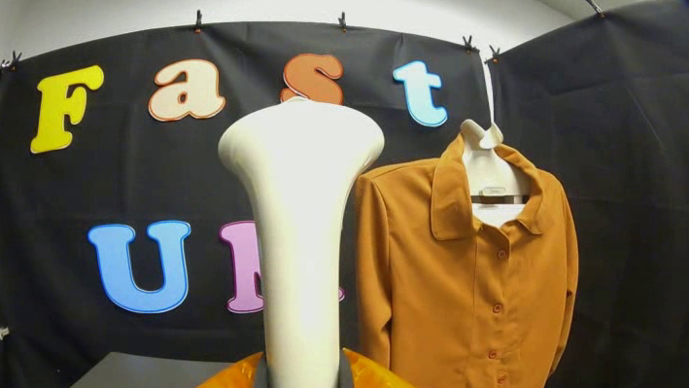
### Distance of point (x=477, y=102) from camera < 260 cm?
yep

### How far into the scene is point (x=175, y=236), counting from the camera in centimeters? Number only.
78.4

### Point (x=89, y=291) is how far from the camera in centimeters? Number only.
66.7

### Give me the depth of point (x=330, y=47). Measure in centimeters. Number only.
98.4

